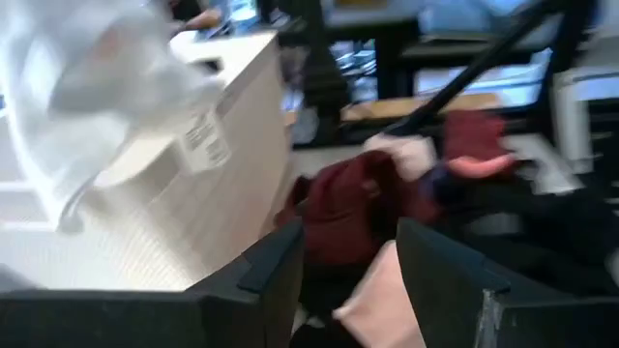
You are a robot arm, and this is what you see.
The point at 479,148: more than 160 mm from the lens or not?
Yes.
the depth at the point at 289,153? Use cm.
Roughly 58.7 cm.
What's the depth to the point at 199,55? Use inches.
Roughly 20.8 in.
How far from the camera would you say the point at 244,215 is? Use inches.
Roughly 15.5 in.
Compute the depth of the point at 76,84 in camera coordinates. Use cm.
Roughly 20.6 cm.
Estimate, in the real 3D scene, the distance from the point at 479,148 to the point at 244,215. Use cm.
Roughly 30.1 cm.
